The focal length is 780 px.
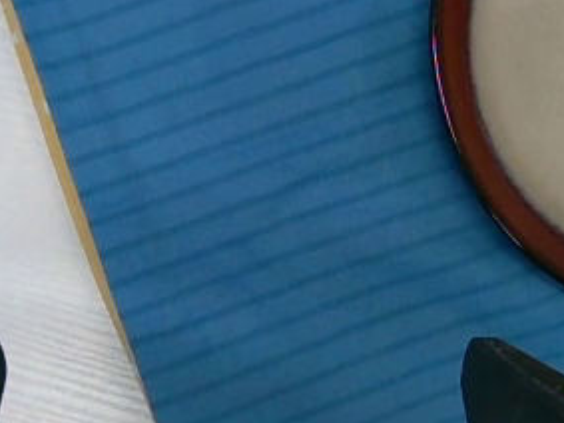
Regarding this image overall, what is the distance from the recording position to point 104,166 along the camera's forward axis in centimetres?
28.0

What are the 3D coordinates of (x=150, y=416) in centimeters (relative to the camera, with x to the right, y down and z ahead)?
(-5.0, 7.7, 28.8)

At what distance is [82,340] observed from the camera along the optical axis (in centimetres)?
28.6

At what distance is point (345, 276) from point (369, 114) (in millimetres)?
59

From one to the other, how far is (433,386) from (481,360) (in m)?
0.15

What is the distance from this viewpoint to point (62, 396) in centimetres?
28.7

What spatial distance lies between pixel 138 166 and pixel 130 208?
0.01 metres

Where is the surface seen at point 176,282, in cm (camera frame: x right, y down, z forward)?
(-3.8, 2.6, 28.1)

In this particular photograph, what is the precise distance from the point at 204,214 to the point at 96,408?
0.275 ft

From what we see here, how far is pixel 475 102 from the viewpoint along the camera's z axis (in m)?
0.28

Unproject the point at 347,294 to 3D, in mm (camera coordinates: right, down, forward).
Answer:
(24, 30, 284)

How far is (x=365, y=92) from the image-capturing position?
0.28m

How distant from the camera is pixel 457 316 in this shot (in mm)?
286

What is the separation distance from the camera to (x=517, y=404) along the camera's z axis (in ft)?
0.39

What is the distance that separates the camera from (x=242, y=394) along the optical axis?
28.3cm

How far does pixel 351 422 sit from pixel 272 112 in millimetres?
117

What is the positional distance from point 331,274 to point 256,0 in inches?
3.99

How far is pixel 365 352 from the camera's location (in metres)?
0.28
